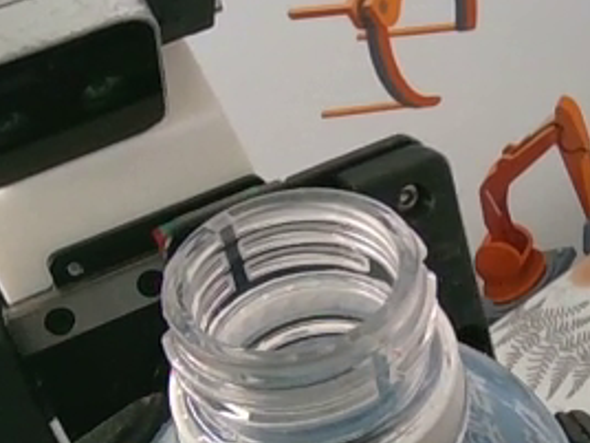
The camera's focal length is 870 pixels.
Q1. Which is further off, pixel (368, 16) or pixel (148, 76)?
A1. Pixel (368, 16)

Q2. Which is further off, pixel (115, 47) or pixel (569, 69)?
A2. Pixel (569, 69)

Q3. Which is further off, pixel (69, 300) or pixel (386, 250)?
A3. Pixel (69, 300)

